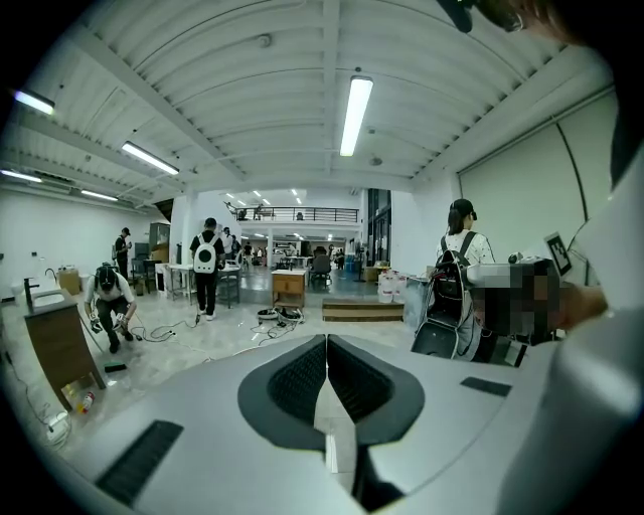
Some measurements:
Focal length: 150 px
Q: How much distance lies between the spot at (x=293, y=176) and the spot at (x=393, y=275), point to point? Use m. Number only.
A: 3.07
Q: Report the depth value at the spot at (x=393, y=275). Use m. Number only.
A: 3.10
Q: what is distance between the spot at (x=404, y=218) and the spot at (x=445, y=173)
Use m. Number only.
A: 1.70
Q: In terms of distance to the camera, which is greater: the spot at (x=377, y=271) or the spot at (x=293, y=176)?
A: spot at (x=377, y=271)
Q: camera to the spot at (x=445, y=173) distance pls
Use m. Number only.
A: 2.01
